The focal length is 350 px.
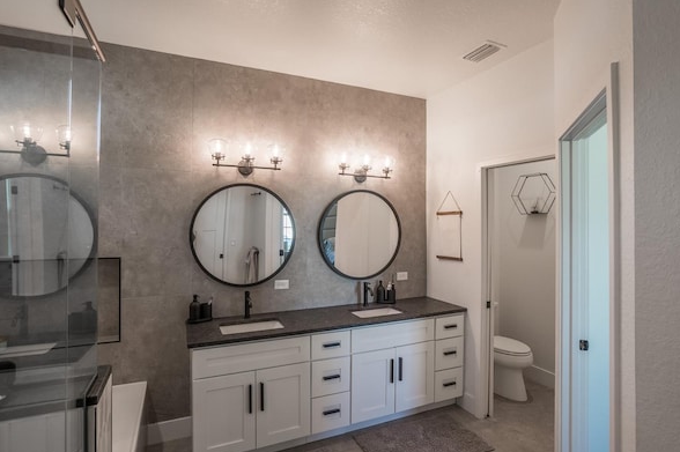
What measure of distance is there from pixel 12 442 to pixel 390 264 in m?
2.69

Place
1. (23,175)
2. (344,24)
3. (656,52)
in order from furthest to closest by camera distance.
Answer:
(344,24)
(23,175)
(656,52)

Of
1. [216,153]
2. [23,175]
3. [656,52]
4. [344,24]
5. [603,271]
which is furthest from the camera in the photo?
[216,153]

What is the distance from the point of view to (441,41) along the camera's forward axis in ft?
7.95

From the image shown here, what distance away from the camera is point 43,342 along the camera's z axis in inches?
55.7

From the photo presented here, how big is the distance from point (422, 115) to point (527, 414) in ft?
9.52

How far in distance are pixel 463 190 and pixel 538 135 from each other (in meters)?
0.78

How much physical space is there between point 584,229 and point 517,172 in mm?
2228

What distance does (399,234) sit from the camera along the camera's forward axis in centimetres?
338

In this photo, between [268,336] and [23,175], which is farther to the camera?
[268,336]

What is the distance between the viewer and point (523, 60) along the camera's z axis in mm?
2563

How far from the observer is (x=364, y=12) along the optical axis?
2105 mm

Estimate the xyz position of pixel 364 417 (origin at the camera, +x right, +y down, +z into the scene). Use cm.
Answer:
(19, 146, 266)

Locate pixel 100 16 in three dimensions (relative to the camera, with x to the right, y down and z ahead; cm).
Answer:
(-149, -130, 221)

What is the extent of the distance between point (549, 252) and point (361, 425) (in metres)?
2.48

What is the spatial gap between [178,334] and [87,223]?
112cm

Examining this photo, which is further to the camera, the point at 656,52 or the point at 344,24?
the point at 344,24

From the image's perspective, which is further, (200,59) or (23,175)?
(200,59)

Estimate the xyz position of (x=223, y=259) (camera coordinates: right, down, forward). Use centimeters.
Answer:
(-91, 26, 277)

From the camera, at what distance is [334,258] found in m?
3.13

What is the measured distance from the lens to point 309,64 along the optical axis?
9.18 feet

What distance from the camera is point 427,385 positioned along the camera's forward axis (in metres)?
2.90

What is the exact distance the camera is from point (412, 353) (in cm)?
283
